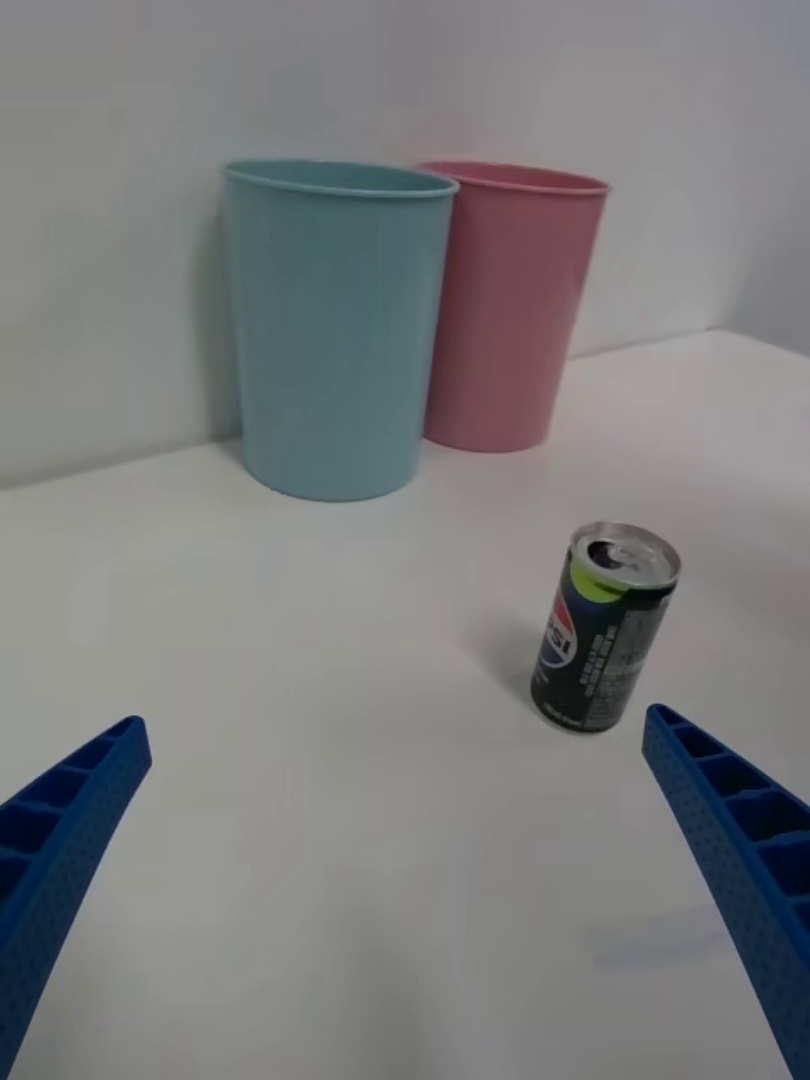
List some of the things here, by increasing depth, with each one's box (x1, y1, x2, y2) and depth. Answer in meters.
black pepsi can: [530, 521, 680, 732], 0.296 m
light blue trash bin: [224, 160, 457, 501], 0.425 m
pink trash bin: [424, 162, 609, 452], 0.510 m

